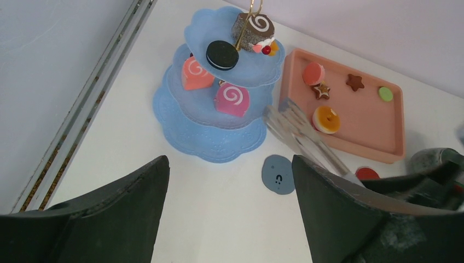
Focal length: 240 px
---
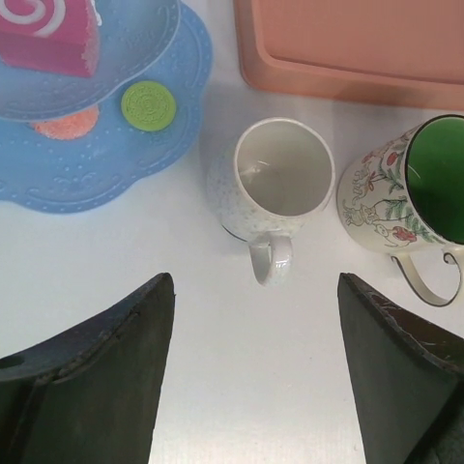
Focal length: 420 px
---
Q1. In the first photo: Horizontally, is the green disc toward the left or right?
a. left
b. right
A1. b

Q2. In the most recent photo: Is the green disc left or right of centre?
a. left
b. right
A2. a

